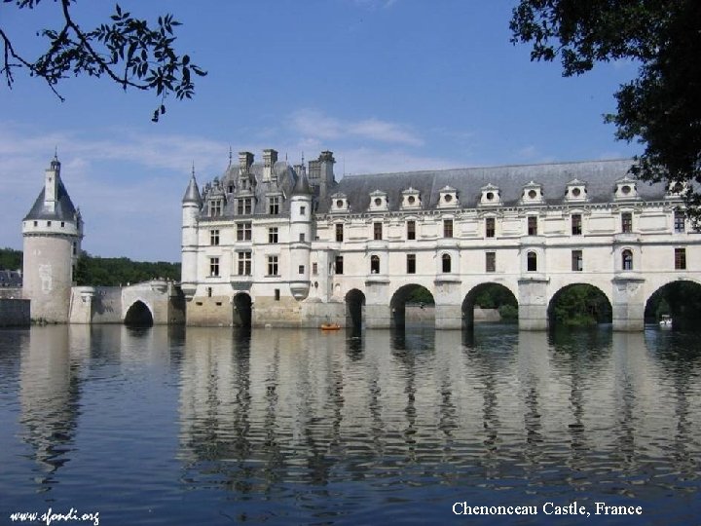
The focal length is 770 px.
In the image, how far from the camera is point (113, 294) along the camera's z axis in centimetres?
7256

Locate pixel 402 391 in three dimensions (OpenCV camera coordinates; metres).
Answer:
(1.36, 3.33, 20.11)

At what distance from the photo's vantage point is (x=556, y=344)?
132ft

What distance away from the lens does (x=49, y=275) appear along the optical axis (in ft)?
236

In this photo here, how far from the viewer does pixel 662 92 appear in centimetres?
1277

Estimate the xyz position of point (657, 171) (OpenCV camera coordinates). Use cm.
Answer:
(755, -224, 1900)

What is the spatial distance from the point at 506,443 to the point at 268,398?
7.15 m

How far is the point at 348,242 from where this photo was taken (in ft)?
199

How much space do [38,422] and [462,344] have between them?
28.0 meters

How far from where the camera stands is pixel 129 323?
7312cm

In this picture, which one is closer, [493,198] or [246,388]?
[246,388]

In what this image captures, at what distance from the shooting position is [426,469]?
11680 mm

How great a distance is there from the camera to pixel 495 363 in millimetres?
28250

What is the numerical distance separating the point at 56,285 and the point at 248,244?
21.4 m

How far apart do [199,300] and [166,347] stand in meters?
26.4

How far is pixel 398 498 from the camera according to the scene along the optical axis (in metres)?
10.2

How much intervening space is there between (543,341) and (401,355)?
43.9ft

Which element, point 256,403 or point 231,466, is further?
point 256,403

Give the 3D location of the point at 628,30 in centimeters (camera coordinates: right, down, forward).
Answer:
(479, -400, 1332)

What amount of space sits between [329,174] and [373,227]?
8129 mm

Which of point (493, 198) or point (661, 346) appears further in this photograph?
point (493, 198)

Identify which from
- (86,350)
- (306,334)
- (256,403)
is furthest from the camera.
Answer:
(306,334)

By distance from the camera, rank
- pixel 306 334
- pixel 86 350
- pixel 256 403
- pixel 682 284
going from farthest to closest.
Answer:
pixel 682 284 > pixel 306 334 > pixel 86 350 > pixel 256 403
